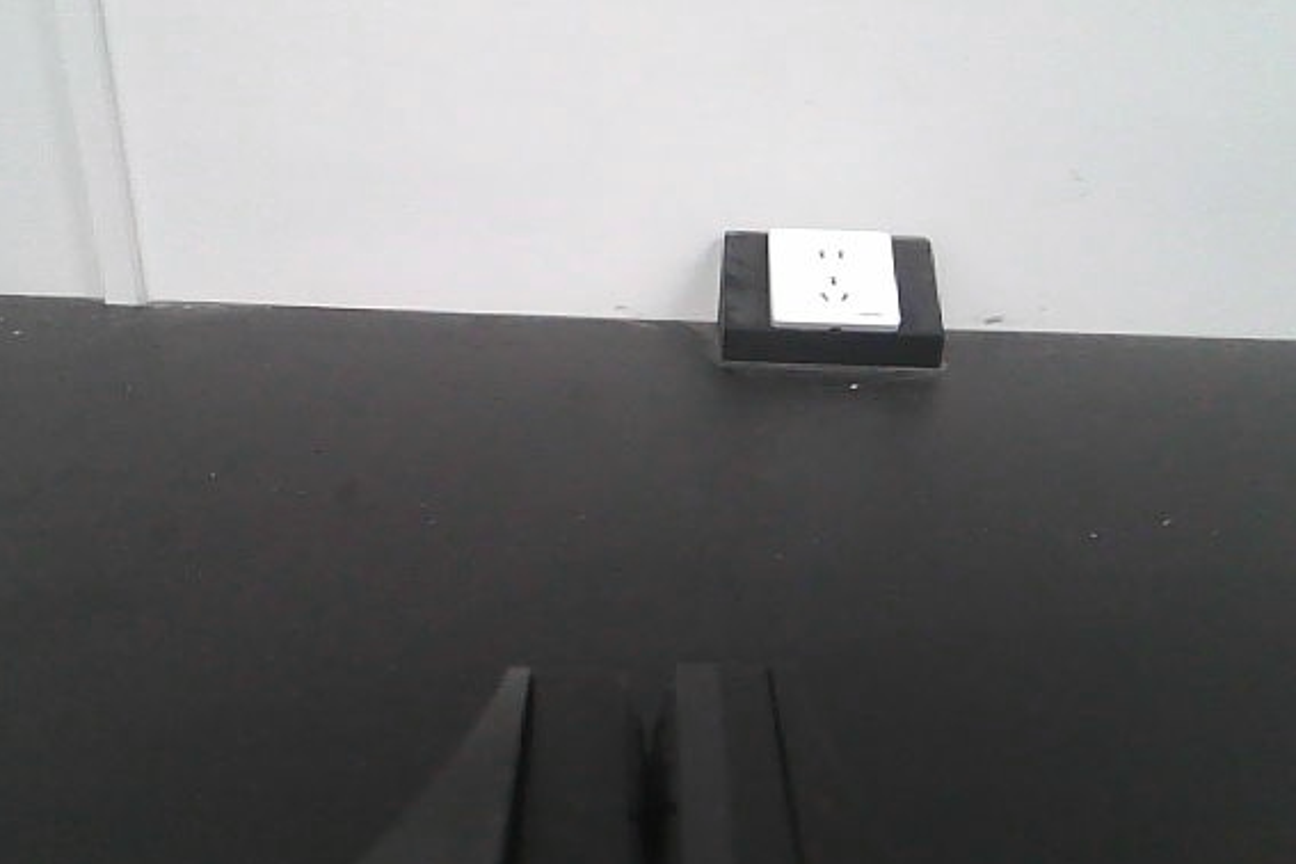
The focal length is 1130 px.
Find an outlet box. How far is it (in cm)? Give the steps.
Location: (830, 280)
Edge pixels: (771, 280), (894, 280)
Apparent size = 894 − 771 = 123 px
Actual size ≈ 8.4 cm
Distance = focal length × actual size / apparent size = 1130 × 8.4 / 123 = 77.2 cm
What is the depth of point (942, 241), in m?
0.803
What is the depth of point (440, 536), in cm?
52.0
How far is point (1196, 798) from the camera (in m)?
0.372
